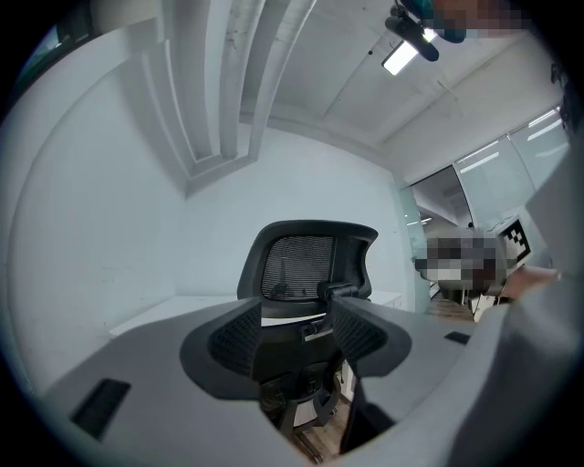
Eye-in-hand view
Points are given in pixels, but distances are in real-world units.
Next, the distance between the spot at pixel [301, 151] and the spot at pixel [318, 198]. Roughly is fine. 589 mm
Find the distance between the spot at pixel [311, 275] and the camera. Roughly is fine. 253 mm
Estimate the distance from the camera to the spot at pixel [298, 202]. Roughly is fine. 1210 mm
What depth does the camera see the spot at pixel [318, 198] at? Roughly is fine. 1297 mm
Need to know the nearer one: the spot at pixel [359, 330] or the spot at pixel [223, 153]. the spot at pixel [359, 330]
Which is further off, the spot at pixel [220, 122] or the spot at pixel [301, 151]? the spot at pixel [301, 151]
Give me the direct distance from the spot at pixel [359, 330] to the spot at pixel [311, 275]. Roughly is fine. 194 mm
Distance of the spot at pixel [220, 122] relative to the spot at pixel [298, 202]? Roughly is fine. 876 mm
